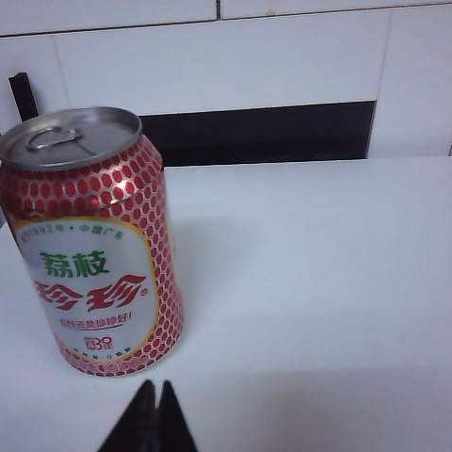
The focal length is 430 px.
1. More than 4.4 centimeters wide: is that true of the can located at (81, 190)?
yes
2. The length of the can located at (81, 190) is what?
~12.0 centimeters
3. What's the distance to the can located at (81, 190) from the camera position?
~14.7 centimeters
